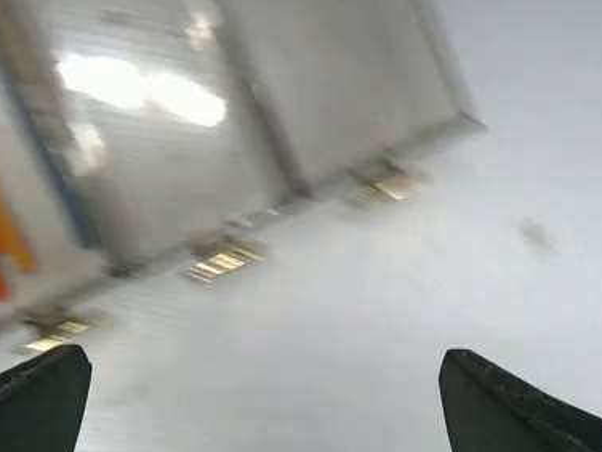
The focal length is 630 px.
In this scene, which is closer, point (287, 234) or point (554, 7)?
point (287, 234)

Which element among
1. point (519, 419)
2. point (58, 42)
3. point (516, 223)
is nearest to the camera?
point (519, 419)

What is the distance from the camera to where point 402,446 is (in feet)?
1.084

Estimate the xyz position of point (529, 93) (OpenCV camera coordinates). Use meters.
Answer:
(0.120, -0.069, 0.340)

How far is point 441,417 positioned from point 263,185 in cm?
15.7

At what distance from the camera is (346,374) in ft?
1.067

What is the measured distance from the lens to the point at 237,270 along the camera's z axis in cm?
31.6

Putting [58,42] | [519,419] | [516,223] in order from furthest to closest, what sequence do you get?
1. [516,223]
2. [58,42]
3. [519,419]

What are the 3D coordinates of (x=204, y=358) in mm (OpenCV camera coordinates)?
(-49, 68, 313)

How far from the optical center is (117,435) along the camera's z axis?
307 mm

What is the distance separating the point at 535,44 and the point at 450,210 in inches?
3.85

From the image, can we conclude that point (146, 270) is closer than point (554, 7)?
Yes

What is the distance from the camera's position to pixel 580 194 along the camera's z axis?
13.57 inches

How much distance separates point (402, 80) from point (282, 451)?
7.93 inches

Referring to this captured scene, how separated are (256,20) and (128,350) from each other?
0.573ft

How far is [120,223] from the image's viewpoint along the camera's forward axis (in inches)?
12.05

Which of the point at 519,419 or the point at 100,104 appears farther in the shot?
the point at 100,104

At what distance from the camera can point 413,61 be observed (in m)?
0.330

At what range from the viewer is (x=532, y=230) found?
1.117 feet

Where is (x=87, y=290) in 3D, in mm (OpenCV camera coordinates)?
(-105, 32, 304)

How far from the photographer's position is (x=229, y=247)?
31.5 centimetres

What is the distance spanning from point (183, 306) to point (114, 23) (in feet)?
0.458

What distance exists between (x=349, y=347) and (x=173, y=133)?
14.0 cm
